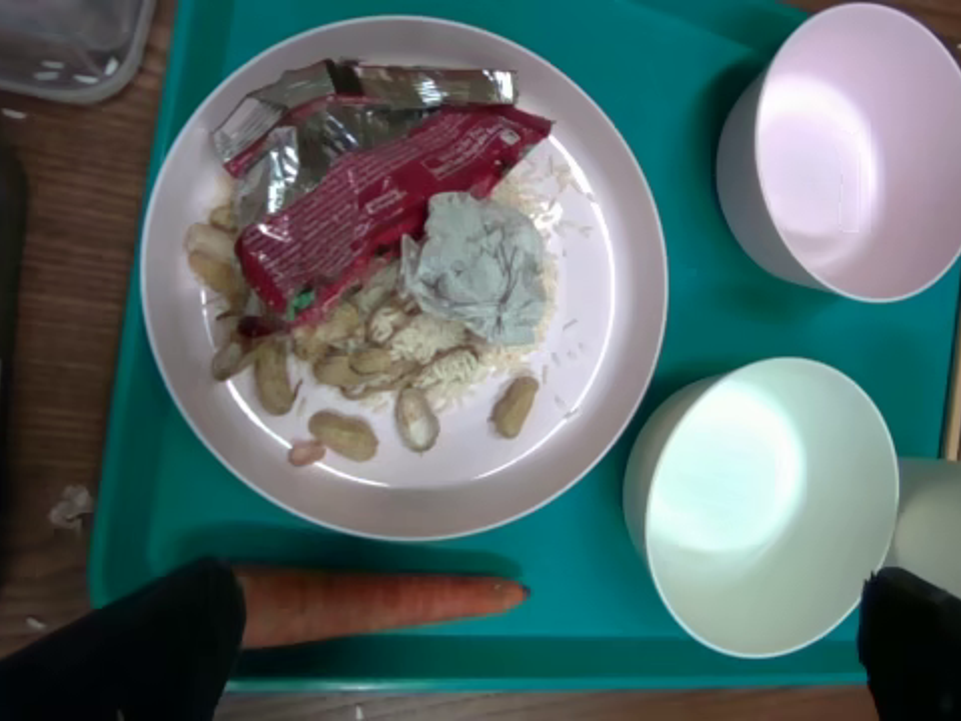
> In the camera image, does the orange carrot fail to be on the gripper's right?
Yes
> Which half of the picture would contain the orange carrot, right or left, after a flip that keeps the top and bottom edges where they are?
Right
